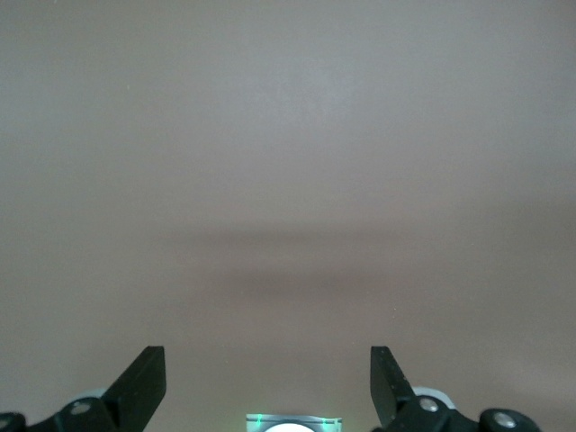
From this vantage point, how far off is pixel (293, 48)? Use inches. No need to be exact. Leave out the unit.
22
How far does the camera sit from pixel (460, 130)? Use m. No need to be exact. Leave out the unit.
0.58
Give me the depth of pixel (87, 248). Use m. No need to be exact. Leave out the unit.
0.65
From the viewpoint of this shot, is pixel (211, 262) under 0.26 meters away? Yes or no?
No
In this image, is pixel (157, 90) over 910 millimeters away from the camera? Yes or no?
No
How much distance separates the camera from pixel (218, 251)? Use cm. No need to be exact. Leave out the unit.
64
